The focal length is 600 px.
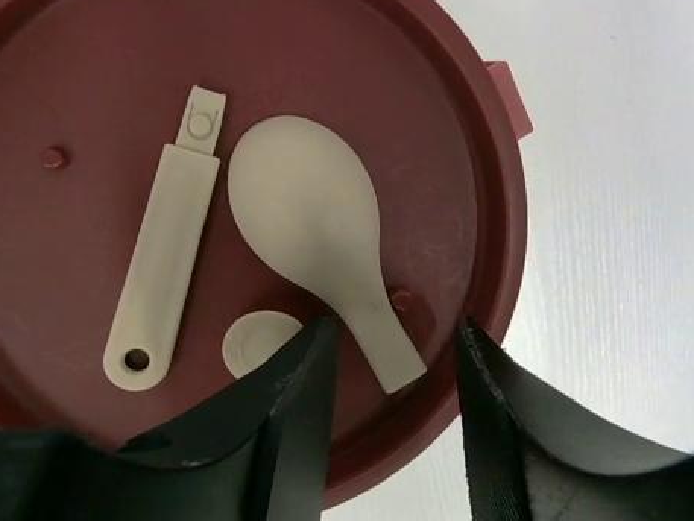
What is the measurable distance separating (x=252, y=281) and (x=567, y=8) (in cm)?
26.3

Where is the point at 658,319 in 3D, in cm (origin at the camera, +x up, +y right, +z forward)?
(-3.7, 19.2, 35.2)

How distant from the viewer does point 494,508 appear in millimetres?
86

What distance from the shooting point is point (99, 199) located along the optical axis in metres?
0.14

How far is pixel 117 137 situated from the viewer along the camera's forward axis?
139 mm

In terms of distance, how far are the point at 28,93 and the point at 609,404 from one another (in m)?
0.34

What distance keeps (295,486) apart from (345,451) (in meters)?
0.06

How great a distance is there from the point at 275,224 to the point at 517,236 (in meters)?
0.06

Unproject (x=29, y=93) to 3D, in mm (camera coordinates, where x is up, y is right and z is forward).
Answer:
(37, -70, 134)

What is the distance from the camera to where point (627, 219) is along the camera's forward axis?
1.114 ft

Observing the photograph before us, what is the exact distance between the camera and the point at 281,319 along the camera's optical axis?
0.475 ft

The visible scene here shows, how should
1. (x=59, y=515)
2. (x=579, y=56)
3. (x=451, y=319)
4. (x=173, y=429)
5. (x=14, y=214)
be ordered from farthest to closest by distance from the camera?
(x=579, y=56), (x=451, y=319), (x=14, y=214), (x=173, y=429), (x=59, y=515)

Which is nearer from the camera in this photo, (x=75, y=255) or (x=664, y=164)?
(x=75, y=255)

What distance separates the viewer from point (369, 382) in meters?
0.16

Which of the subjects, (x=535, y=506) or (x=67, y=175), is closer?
(x=535, y=506)

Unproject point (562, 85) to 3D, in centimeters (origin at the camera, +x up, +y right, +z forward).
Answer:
(9.7, 12.0, 32.1)

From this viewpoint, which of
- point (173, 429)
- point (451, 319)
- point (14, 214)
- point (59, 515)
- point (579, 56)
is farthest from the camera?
point (579, 56)

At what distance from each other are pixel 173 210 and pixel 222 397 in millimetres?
58

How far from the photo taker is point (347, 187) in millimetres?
147

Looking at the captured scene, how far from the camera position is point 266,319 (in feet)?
0.47

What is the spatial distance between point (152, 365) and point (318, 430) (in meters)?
0.05

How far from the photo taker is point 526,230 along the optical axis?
0.15 m

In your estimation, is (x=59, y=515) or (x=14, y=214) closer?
(x=59, y=515)
